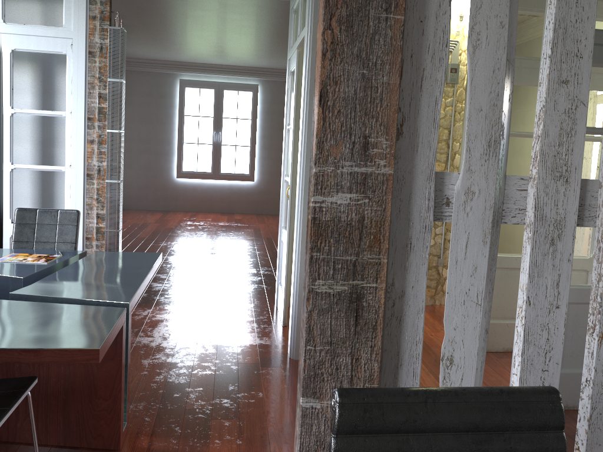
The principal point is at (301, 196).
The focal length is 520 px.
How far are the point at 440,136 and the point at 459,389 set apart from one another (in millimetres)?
4154

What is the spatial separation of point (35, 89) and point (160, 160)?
20.5 feet

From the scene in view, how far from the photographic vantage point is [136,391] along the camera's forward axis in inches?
117

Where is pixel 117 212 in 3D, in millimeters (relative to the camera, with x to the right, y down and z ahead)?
(-1475, 123, 4180)

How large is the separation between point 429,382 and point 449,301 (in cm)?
230

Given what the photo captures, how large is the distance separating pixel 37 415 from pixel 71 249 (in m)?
1.41

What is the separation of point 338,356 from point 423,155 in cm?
50

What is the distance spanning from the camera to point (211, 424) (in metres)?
2.68

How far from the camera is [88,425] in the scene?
94.2 inches

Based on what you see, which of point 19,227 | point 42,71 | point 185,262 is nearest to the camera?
point 19,227

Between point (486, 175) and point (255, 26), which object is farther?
point (255, 26)

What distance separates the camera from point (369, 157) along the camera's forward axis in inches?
44.8

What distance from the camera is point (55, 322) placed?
84.8 inches

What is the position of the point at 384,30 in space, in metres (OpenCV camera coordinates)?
(0.18, -0.36, 1.12)

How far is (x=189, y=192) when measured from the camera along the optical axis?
10734 mm

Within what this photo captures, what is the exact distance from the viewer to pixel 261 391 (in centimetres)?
306

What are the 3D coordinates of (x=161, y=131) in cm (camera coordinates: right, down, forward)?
(-283, -132, 1054)

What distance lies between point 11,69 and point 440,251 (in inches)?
156

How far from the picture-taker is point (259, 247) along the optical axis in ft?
24.2

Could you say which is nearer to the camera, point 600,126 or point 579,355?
point 579,355

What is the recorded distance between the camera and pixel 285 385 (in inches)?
124

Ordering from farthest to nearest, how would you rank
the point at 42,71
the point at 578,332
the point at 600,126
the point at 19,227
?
the point at 600,126 → the point at 42,71 → the point at 19,227 → the point at 578,332

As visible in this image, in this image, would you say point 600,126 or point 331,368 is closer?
point 331,368
